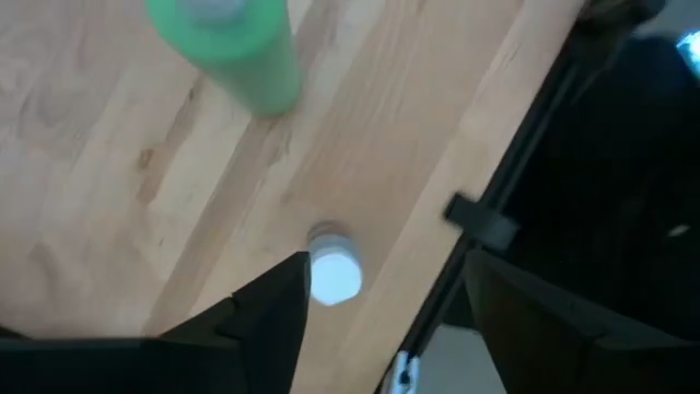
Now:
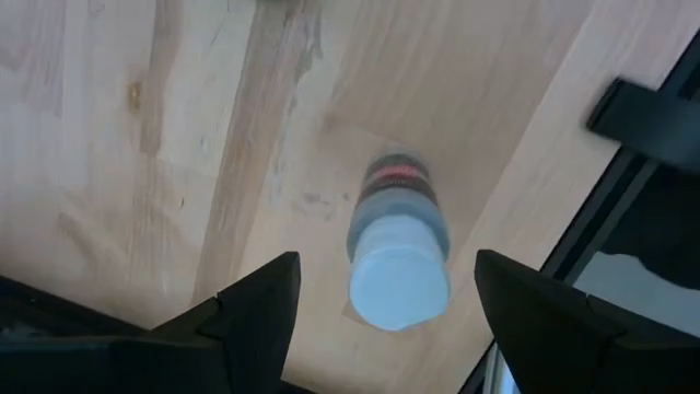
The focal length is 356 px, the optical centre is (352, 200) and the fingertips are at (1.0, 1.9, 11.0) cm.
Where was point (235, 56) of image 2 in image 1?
[230, 143]
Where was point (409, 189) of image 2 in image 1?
[341, 234]
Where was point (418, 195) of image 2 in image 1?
[347, 240]
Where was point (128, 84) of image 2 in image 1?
[143, 150]
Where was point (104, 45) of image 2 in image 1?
[133, 121]
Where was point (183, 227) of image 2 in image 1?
[155, 263]
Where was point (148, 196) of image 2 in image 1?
[131, 235]
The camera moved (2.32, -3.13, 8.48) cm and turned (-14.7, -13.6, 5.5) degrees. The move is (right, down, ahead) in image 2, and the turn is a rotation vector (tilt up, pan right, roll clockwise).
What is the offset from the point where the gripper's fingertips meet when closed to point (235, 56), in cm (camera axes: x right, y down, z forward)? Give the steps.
Match in image 1: (230, 143)
Lens distortion: small
With the camera's turn undone = (230, 143) rotated by (14.7, 13.6, -5.5) degrees = (304, 57)
Parallax in x = 304 - 235 = 69 px
Pixels from centre = 304 - 352 = -48 px
Depth = (focal length · move right - pixels from centre · move ahead) / parallax = (356 · 2.32 - (-48) · 8.48) / 69 = (825.92 - (-407.04)) / 69 = 1232.96 / 69 = 17.9 cm
Right of the camera = (x - centre x) · depth / focal length = (235 - 352) · 17.9 / 356 = -5.9 cm
Down from the camera = (y - centre y) · depth / focal length = (56 - 200) · 17.9 / 356 = -7.2 cm
From the fingertips = (right, down, depth) - fingertips = (-5.9, -7.2, 17.9) - (1.0, 1.9, 11.0) = (-6.9, -9.1, 6.9) cm
Between the fingers? no
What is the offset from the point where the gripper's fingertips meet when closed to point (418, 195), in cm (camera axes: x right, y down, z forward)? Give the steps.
Match in image 1: (347, 240)
Lens distortion: small
With the camera's turn undone = (347, 240) rotated by (14.7, 13.6, -5.5) degrees = (433, 144)
Parallax in y = 144 - 195 = -51 px
Pixels from centre = 144 - 200 = -56 px
Depth = (focal length · move down - pixels from centre · move ahead) / parallax = (356 · (-3.13) - (-56) · 8.48) / (-51) = (-1114.28 - (-474.88)) / (-51) = -639.4 / (-51) = 12.5 cm
Right of the camera = (x - centre x) · depth / focal length = (418 - 352) · 12.5 / 356 = 2.3 cm
Down from the camera = (y - centre y) · depth / focal length = (195 - 200) · 12.5 / 356 = -0.2 cm
From the fingertips = (right, down, depth) - fingertips = (2.3, -0.2, 12.5) - (1.0, 1.9, 11.0) = (1.3, -2.1, 1.5) cm
Between the fingers? no
